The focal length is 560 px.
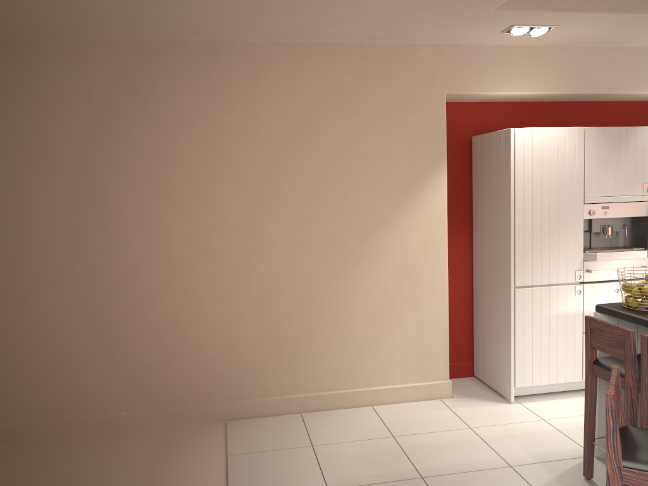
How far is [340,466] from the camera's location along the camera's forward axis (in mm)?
3714

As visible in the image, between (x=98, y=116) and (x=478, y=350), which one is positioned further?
(x=478, y=350)

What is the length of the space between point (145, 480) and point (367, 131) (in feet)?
9.91

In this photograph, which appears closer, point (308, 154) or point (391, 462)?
point (391, 462)

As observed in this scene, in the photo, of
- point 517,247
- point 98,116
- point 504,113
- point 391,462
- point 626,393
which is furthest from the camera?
point 504,113

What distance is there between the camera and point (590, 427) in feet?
11.2

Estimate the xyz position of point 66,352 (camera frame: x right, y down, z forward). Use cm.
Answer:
(-197, 86, 429)

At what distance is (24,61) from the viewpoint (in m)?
4.07

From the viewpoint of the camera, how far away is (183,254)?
4386 mm

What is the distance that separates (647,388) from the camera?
293 centimetres

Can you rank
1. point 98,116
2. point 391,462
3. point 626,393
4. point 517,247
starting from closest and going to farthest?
point 626,393
point 391,462
point 98,116
point 517,247

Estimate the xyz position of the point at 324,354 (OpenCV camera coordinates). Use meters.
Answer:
(0.00, 0.95, 4.66)

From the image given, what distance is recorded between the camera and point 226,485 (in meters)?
3.56

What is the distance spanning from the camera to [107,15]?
12.0 feet

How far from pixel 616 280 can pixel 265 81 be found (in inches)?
135

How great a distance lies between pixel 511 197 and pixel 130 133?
3022 millimetres

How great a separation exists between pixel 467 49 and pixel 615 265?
2200 millimetres

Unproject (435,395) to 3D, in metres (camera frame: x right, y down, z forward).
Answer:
(0.96, 1.34, 4.83)

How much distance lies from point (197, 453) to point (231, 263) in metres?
1.42

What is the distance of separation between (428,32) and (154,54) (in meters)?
2.09

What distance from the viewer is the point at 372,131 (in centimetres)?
458

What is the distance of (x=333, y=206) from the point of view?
4.57 m
